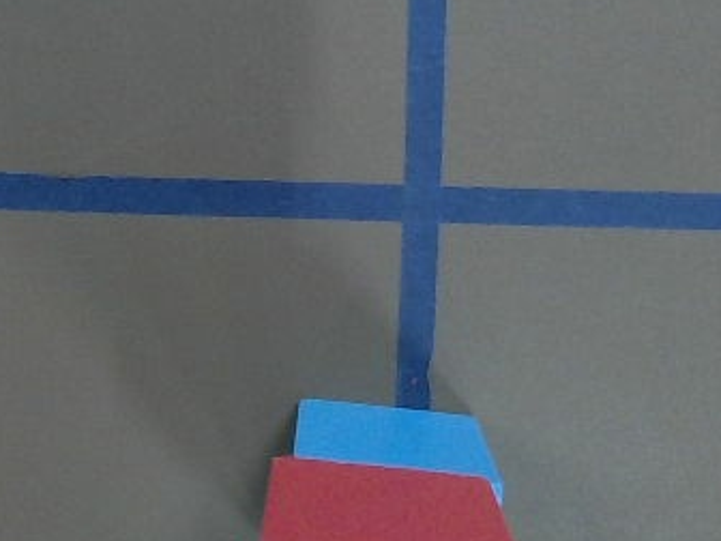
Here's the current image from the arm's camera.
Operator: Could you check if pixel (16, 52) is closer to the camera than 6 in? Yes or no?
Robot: No
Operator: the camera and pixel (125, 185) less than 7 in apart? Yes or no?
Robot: No
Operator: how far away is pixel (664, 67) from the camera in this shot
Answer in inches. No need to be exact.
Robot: The camera is separated from pixel (664, 67) by 10 in.
